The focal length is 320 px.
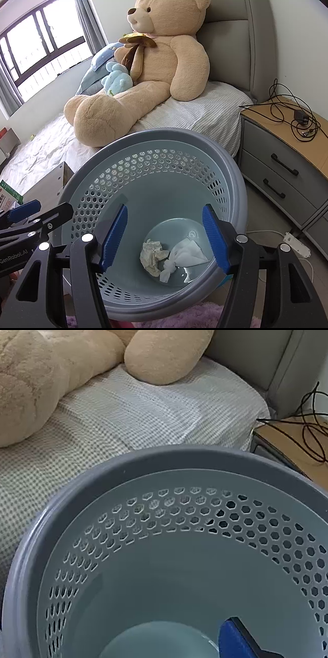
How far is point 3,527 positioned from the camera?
1.117ft

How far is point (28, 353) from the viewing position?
310mm

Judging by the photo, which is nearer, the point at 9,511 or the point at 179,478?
the point at 179,478

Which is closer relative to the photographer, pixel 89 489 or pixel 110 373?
pixel 89 489

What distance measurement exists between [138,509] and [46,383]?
20.1 centimetres

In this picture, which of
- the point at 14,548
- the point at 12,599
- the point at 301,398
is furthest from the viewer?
the point at 301,398

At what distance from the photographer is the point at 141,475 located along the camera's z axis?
24.3cm

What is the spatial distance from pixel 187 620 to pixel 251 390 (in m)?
0.571

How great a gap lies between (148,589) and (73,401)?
36.9 centimetres

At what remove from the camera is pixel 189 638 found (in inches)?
15.40

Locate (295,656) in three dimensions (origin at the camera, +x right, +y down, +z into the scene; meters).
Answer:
(0.133, 0.149, 0.262)

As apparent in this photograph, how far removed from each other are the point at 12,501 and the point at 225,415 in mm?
443

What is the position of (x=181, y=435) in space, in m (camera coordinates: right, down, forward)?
(0.031, -0.099, 0.542)

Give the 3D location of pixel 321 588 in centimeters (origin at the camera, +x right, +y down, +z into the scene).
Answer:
(14.4, 7.8, 25.5)

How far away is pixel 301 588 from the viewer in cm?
27.6

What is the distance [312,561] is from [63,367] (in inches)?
18.50

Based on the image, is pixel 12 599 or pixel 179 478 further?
pixel 179 478

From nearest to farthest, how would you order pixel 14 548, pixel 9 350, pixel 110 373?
pixel 9 350, pixel 14 548, pixel 110 373

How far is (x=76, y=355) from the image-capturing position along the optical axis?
53.2cm

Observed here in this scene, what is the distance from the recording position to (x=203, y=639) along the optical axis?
39.2 centimetres

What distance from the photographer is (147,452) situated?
0.238m

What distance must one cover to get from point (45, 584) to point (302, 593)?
0.230 m

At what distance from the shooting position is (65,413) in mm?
513
